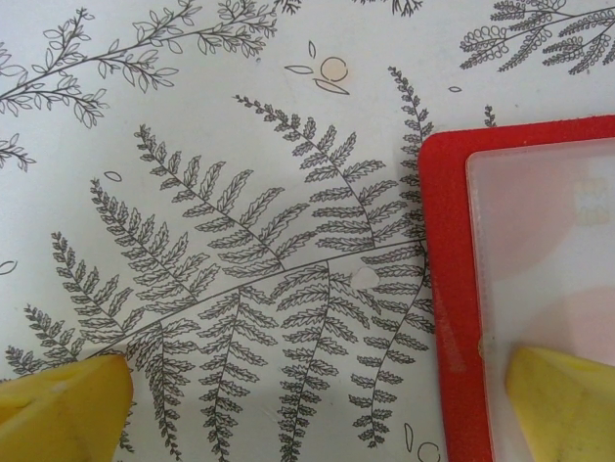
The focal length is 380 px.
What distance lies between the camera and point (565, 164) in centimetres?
9.6

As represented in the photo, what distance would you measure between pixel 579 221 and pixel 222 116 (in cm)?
9.9

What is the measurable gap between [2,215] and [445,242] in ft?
0.398

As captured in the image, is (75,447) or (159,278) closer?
(75,447)

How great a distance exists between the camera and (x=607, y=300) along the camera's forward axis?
0.096m

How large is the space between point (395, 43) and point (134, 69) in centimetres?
7.4

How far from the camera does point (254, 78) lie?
10.6cm

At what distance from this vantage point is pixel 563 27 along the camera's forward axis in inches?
4.06

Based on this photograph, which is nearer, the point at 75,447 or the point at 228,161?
the point at 75,447

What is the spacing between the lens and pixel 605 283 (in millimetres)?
96

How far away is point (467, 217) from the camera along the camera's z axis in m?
0.096

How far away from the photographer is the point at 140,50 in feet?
0.357

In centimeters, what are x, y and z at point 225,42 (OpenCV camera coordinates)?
(-2.3, -5.3, 10.8)

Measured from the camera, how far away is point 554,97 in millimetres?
102

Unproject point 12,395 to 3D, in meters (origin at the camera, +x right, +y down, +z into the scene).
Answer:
(-0.056, 0.031, 0.073)

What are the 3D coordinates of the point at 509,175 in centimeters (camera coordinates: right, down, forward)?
(5.2, -1.4, 9.6)

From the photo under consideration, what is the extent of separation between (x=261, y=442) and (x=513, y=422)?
0.213 ft

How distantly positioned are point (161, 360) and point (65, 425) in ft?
0.098

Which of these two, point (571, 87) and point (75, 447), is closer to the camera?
point (75, 447)

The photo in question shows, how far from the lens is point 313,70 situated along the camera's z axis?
10.6 cm

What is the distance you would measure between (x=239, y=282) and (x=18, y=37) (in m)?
0.097
